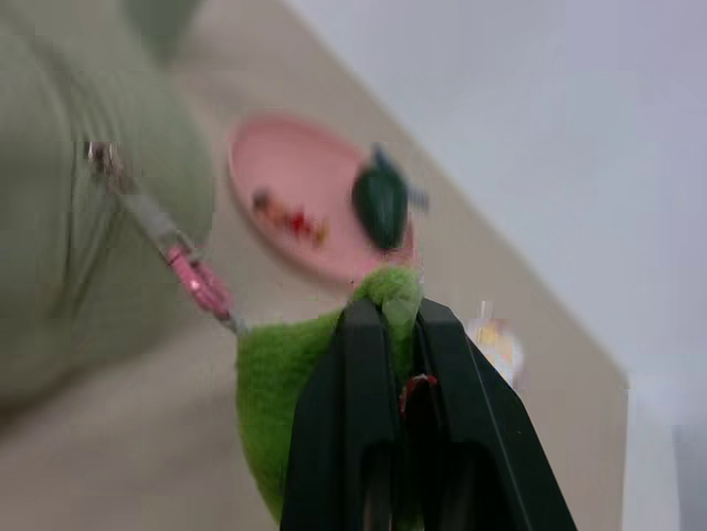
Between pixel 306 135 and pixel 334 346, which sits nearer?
pixel 334 346

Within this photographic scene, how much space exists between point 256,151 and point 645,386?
2.060 feet

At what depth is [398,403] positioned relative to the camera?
6.7cm

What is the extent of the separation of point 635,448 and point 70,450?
2.040 ft

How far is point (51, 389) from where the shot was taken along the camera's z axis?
0.701 feet

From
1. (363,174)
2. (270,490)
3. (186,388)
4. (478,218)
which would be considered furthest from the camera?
(478,218)

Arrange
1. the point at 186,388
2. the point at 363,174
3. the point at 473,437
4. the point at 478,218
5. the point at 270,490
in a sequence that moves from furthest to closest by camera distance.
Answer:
the point at 478,218, the point at 363,174, the point at 186,388, the point at 270,490, the point at 473,437

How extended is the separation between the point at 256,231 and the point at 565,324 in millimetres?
502

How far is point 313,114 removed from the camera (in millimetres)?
552

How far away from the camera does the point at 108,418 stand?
223 mm

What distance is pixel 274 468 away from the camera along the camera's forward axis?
0.088 metres

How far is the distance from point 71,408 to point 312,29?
63.3cm

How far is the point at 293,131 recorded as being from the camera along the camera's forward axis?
468 millimetres

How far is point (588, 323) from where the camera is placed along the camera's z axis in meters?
0.637

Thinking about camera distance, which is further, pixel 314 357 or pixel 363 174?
pixel 363 174

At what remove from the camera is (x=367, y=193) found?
419 mm

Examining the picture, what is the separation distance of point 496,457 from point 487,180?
624mm

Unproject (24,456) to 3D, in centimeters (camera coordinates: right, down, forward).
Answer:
(-14.5, 8.6, 19.3)

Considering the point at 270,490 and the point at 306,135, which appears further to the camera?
the point at 306,135

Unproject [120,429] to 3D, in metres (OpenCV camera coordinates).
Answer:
(-0.117, 0.085, 0.223)

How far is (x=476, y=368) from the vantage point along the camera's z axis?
0.231 feet

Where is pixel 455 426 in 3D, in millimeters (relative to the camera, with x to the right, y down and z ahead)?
(15, 23, 61)

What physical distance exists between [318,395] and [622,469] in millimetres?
580
